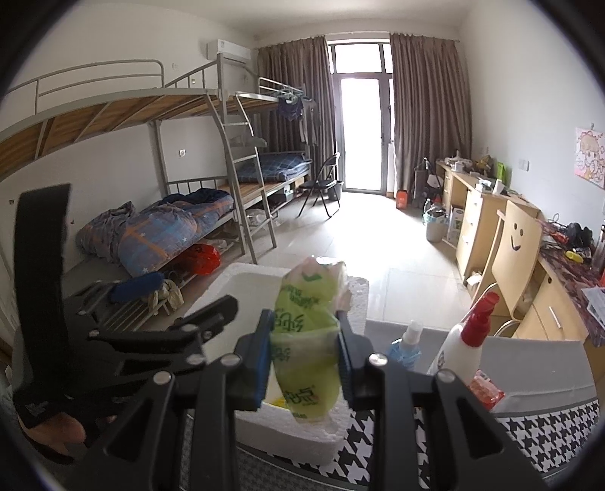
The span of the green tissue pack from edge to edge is 1.1 inches.
